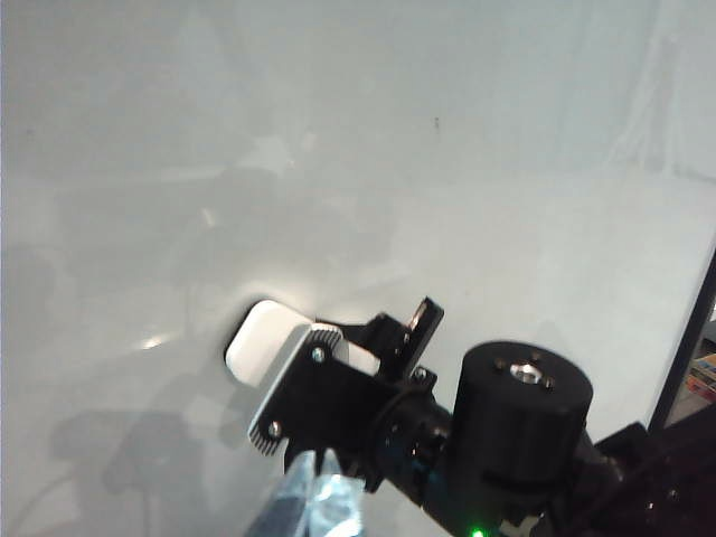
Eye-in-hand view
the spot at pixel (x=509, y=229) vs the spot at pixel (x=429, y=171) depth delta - 7.4 cm.
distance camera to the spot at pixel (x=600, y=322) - 63.2 cm.
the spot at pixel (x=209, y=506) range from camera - 41.9 cm.
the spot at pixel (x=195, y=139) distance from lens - 31.0 cm.
